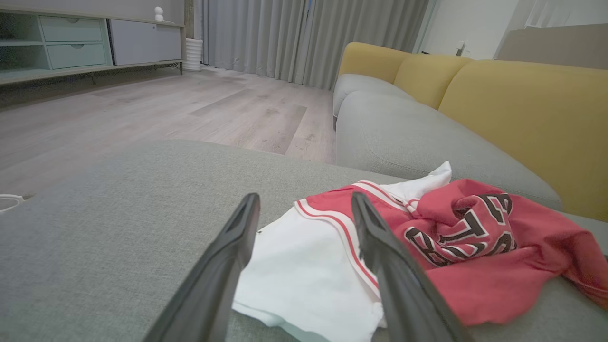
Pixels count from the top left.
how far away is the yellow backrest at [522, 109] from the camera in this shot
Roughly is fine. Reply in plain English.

Estimated at 84 centimeters.

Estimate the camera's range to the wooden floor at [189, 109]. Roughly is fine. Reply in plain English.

Somewhere near 163 centimeters.

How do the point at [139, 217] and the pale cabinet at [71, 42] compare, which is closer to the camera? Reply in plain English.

Looks like the point at [139, 217].

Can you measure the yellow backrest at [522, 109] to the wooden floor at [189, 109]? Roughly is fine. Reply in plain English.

~182 centimeters

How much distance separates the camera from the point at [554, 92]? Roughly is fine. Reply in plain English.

About 73 centimeters from the camera.

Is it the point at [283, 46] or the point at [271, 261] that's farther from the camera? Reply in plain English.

It's the point at [283, 46].

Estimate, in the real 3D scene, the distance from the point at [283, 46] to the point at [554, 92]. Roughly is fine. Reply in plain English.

Roughly 322 centimeters.

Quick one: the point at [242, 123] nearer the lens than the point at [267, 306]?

nope

